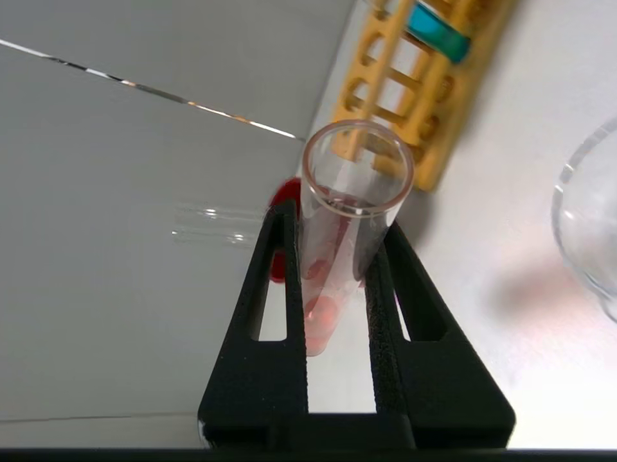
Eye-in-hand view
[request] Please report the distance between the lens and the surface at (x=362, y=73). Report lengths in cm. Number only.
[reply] 27.2
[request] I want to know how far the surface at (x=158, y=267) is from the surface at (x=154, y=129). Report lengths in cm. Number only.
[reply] 15.9
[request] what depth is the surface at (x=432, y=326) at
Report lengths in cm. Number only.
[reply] 8.9
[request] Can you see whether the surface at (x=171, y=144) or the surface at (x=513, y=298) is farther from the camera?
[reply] surface at (x=171, y=144)
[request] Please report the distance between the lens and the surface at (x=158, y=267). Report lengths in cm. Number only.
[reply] 47.4
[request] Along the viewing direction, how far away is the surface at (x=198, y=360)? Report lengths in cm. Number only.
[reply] 55.2
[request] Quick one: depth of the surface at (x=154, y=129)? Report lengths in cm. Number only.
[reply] 41.2
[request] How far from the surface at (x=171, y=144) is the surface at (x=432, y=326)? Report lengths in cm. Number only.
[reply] 39.3
